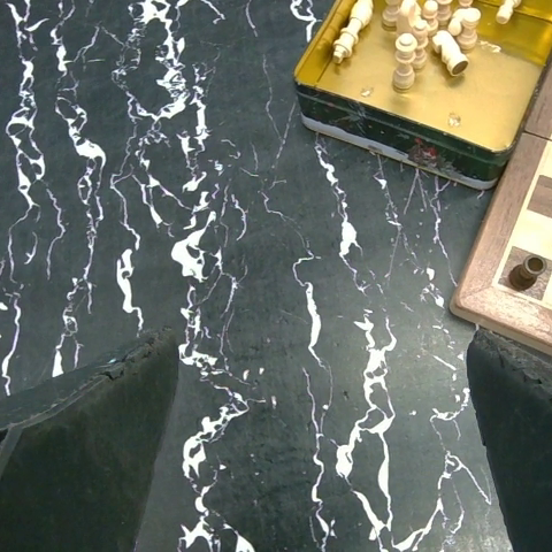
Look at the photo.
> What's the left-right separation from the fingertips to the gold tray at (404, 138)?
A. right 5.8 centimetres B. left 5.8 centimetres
A.
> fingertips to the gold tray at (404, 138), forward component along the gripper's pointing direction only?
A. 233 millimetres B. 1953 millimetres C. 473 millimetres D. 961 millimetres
A.
